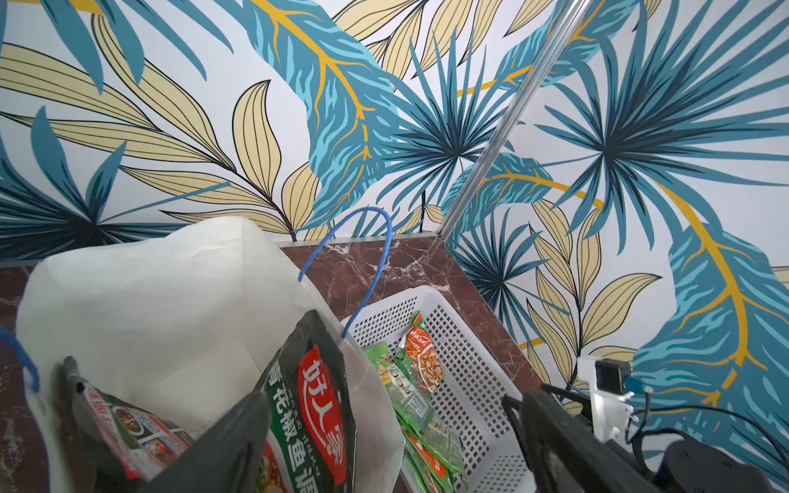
**Question:** To place the bag at (174, 314) at the horizontal centre of the image, should we move it left or right? Format: JSON
**Answer:** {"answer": "right"}

**Question:** Toward the red logo at (321, 413): must the bag at (174, 314) shift left or right in the frame? Format: JSON
**Answer:** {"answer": "right"}

**Question:** Considering only vertical motion in the image, which direction moves the gripper away from the red logo at (321, 413)? Format: JSON
**Answer:** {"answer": "up"}

